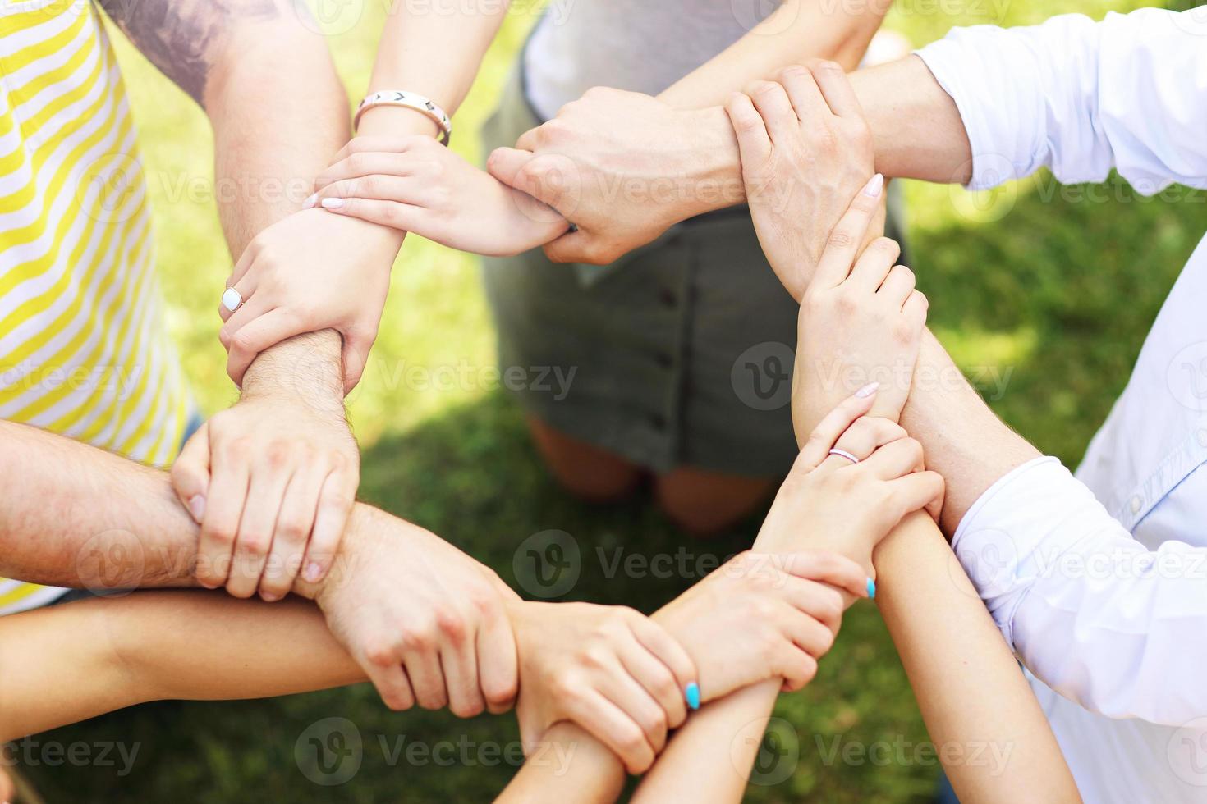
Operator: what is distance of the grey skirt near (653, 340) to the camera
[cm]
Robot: about 134.8 centimeters
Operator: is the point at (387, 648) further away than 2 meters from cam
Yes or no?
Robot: no
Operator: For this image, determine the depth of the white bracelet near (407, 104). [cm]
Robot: about 105.6 centimeters
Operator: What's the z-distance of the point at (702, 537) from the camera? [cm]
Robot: about 158.8 centimeters
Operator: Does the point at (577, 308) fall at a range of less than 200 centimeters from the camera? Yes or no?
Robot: yes
